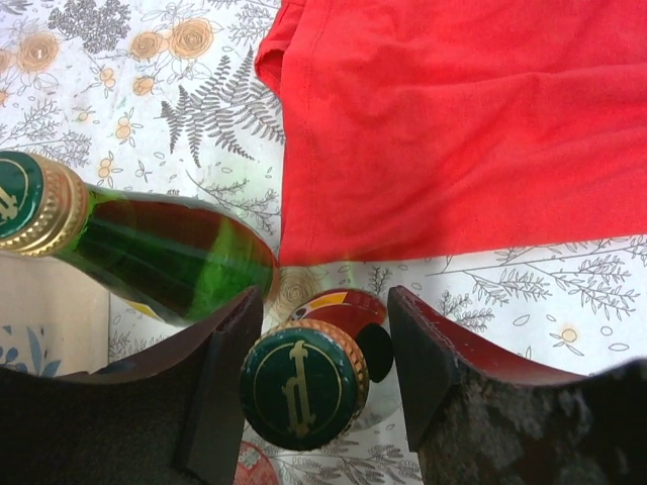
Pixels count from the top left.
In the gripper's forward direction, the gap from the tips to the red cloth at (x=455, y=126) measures 6 in.
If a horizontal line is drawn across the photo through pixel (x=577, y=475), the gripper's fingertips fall above it.
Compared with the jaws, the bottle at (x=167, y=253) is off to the left.
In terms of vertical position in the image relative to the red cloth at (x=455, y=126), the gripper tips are further down.
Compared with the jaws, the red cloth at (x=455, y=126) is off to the right.
